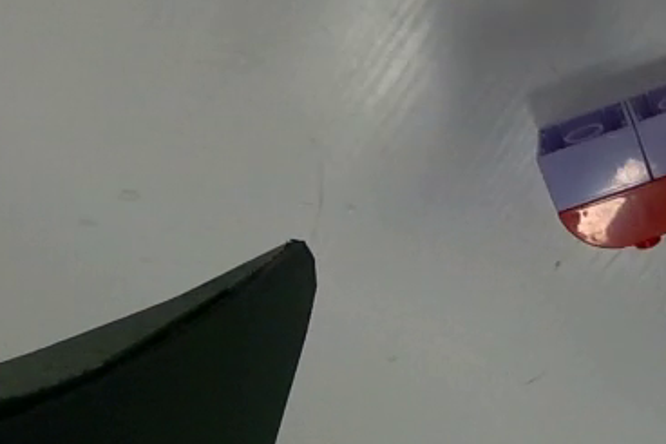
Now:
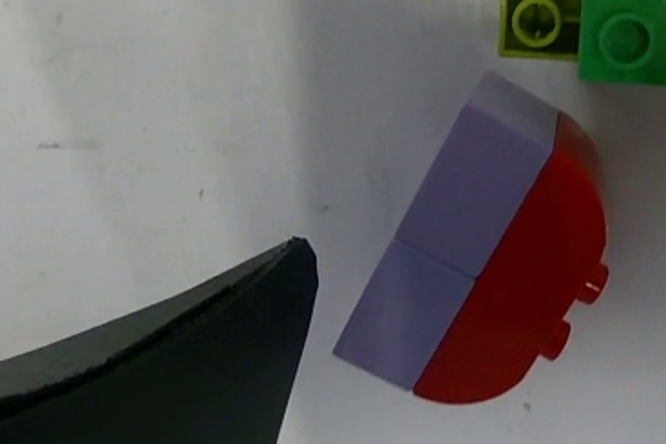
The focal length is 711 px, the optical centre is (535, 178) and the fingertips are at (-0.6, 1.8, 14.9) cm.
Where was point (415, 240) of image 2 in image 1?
[642, 135]
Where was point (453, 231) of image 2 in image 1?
[665, 146]
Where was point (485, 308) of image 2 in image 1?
[638, 199]
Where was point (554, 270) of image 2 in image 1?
out of view
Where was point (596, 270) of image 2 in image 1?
out of view
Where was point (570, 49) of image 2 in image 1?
out of view
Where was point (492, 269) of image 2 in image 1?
[664, 180]
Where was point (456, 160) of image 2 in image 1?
out of view
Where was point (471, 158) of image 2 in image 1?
out of view
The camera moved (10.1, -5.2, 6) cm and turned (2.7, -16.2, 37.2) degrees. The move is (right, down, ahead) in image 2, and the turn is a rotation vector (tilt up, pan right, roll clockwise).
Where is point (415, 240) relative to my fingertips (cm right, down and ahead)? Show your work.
Same point in image 1: (642, 135)
Lens distortion: small
With the camera's turn undone = (642, 135) rotated by (-2.7, 16.2, -37.2) degrees = (804, 38)
Shift in x = 804 - 415 = 389 px
Pixels from centre = 804 - 535 = 269 px
Depth = (focal length * move right - pixels from centre * move ahead) / shift = (711 * 10.1 - 269 * 6) / 389 = (7181.1 - 1614) / 389 = 5567.1 / 389 = 14.3 cm
Right of the camera = (x - centre x) * depth / focal length = (415 - 535) * 14.3 / 711 = -2.4 cm
Down from the camera = (y - centre y) * depth / focal length = (240 - 178) * 14.3 / 711 = 1.2 cm
From the fingertips = (right, down, depth) - fingertips = (-2.4, 1.2, 14.3) - (-0.6, 1.8, 14.9) = (-1.8, -0.6, -0.6) cm
Would the fingertips close on that exact spot? yes
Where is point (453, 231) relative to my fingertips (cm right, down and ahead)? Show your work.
Same point in image 1: (665, 146)
Lens distortion: small
With the camera's turn undone = (665, 146) rotated by (-2.7, 16.2, -37.2) degrees = (833, 31)
Shift in x = 833 - 453 = 380 px
Pixels from centre = 833 - 535 = 298 px
Depth = (focal length * move right - pixels from centre * move ahead) / shift = (711 * 10.1 - 298 * 6) / 380 = (7181.1 - 1788) / 380 = 5393.1 / 380 = 14.2 cm
Right of the camera = (x - centre x) * depth / focal length = (453 - 535) * 14.2 / 711 = -1.6 cm
Down from the camera = (y - centre y) * depth / focal length = (231 - 178) * 14.2 / 711 = 1.1 cm
From the fingertips = (right, down, depth) - fingertips = (-1.6, 1.1, 14.2) - (-0.6, 1.8, 14.9) = (-1.0, -0.7, -0.7) cm
Would the fingertips close on that exact spot? maybe
